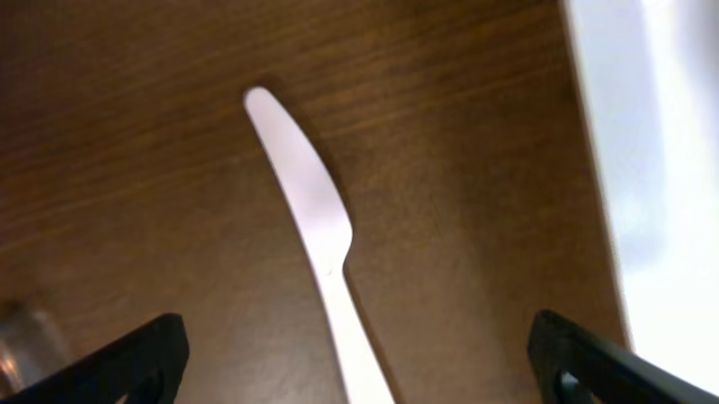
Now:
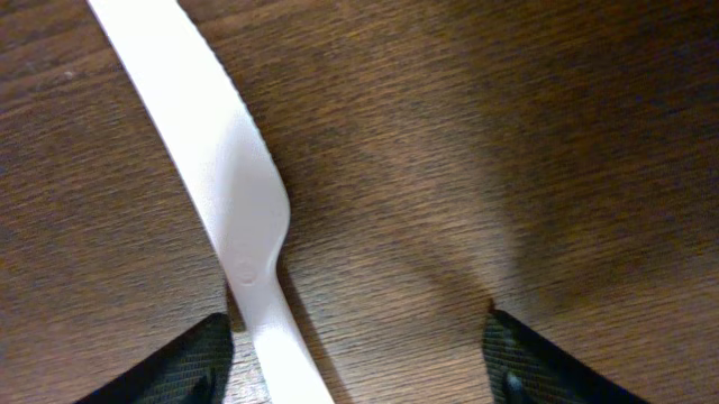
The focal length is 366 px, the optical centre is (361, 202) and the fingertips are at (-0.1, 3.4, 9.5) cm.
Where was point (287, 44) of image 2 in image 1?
[353, 147]
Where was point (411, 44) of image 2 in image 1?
[420, 146]
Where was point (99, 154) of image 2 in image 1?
[248, 202]
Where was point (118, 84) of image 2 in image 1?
[262, 166]
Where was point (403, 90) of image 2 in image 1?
[416, 170]
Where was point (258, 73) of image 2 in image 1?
[337, 161]
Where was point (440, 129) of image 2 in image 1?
[436, 191]
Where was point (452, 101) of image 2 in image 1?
[442, 176]
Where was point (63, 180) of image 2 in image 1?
[227, 216]
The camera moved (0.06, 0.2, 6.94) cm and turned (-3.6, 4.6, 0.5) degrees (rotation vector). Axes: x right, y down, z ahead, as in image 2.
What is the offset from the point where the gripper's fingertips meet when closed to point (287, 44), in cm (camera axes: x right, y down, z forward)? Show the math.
Same point in image 1: (353, 147)
Lens distortion: small
Without the rotation = (353, 147) rotated by (3.6, -4.6, -0.5) degrees = (323, 123)
Parallax in y = 123 - 44 = 79 px
Pixels from centre = 123 - 202 = -79 px
Depth = (focal length * move down - pixels from centre * move ahead) / parallax = (366 * 0.2 - (-79) * 6.94) / 79 = (73.2 - (-548.26)) / 79 = 621.46 / 79 = 7.9 cm
Right of the camera = (x - centre x) * depth / focal length = (287 - 361) * 7.9 / 366 = -1.6 cm
Down from the camera = (y - centre y) * depth / focal length = (44 - 202) * 7.9 / 366 = -3.4 cm
From the fingertips = (right, down, depth) - fingertips = (-1.6, -3.4, 7.9) - (-0.1, 3.4, 9.5) = (-1.5, -6.8, -1.6) cm
If I closed now, would that point be between the fingertips? no
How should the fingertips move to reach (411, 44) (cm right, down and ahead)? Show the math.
Same point in image 1: (420, 146)
Lens distortion: small
Without the rotation = (420, 146) rotated by (3.6, -4.6, -0.5) degrees = (390, 122)
Parallax in y = 122 - 44 = 78 px
Pixels from centre = 122 - 202 = -80 px
Depth = (focal length * move down - pixels from centre * move ahead) / parallax = (366 * 0.2 - (-80) * 6.94) / 78 = (73.2 - (-555.2)) / 78 = 628.4 / 78 = 8.1 cm
Right of the camera = (x - centre x) * depth / focal length = (411 - 361) * 8.1 / 366 = 1.1 cm
Down from the camera = (y - centre y) * depth / focal length = (44 - 202) * 8.1 / 366 = -3.5 cm
From the fingertips = (right, down, depth) - fingertips = (1.1, -3.5, 8.1) - (-0.1, 3.4, 9.5) = (1.2, -6.9, -1.4) cm
If I closed now, would that point be between the fingertips? no
